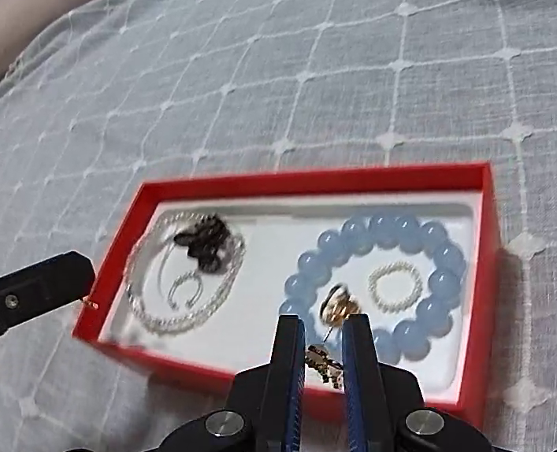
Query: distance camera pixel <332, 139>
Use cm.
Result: 29.1 cm
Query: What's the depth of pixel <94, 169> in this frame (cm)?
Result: 41.6 cm
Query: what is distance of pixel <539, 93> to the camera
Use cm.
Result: 23.7 cm
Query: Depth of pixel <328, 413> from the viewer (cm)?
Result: 18.0 cm
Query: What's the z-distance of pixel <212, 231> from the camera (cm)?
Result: 22.2 cm
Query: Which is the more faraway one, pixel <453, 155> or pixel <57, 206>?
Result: pixel <57, 206>
